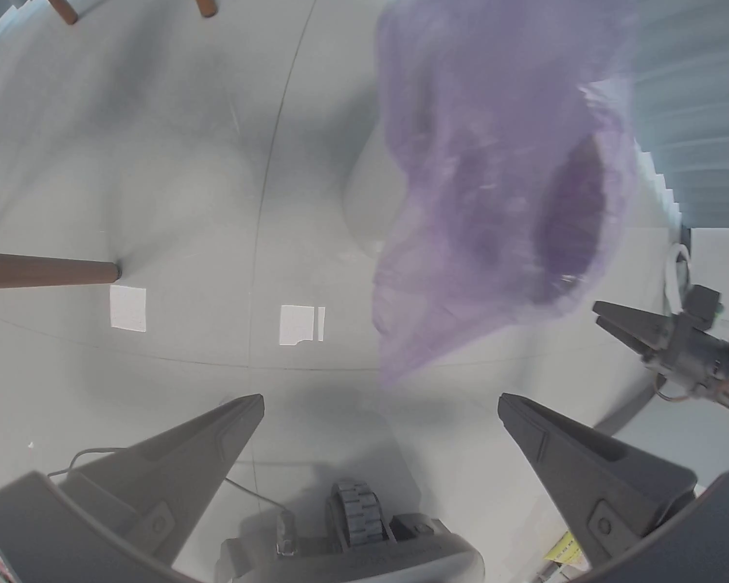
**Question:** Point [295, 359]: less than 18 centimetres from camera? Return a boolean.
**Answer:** False

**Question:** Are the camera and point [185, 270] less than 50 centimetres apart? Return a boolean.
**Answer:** True

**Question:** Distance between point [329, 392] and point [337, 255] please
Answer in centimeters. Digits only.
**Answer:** 21.3

